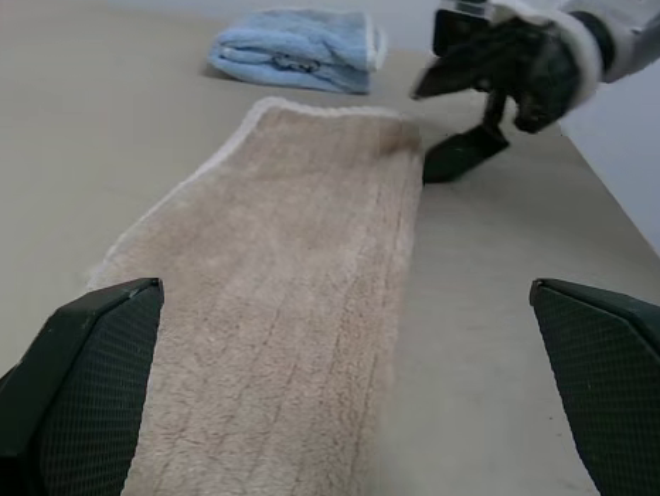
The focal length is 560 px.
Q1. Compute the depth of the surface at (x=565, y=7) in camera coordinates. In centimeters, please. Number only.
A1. 34.7

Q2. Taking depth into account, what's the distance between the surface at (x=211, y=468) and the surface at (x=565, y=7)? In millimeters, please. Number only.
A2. 336

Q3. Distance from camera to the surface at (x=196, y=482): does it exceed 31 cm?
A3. no

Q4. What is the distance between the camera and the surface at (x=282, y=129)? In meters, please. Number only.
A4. 0.370

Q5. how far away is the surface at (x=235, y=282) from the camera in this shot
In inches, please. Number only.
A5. 8.6

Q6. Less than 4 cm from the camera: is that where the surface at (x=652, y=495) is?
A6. no

